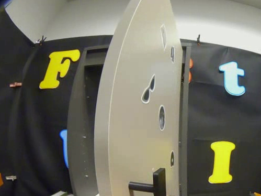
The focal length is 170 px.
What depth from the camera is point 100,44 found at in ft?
3.245

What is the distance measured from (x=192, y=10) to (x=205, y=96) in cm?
93.9

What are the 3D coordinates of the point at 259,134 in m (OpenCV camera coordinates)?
(0.807, 0.258, 0.814)

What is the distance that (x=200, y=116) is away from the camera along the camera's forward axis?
0.911 metres

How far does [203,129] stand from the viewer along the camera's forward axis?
88.9cm

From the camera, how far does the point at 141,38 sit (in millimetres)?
205

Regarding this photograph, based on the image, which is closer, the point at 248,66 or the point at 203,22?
the point at 248,66

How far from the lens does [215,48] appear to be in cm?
102.4

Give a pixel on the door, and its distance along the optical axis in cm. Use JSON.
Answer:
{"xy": [137, 138], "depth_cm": 19.5}

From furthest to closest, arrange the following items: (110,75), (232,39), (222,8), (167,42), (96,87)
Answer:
(222,8) > (232,39) > (96,87) > (167,42) > (110,75)

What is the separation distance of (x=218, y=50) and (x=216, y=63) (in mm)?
131

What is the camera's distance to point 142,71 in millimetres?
217

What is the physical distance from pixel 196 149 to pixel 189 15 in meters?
1.188

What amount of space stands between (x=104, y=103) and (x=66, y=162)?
0.891 m

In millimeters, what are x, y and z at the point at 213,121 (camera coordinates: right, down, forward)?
(482, 157, 890)

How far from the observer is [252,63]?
37.53 inches

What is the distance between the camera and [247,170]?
767mm

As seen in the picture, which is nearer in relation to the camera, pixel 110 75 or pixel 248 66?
pixel 110 75
